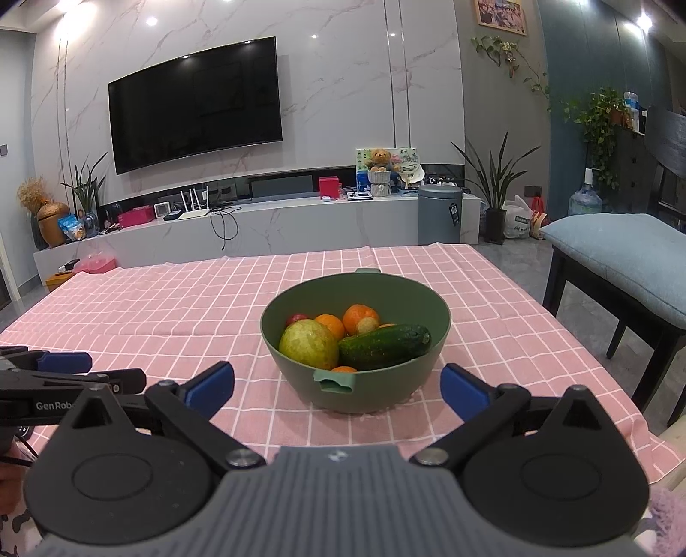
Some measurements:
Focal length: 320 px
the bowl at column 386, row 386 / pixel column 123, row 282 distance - 71 cm
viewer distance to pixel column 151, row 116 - 160 cm
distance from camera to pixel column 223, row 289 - 58 cm
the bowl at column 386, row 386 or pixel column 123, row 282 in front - the bowl at column 386, row 386
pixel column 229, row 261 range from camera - 73 cm
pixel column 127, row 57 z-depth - 143 cm
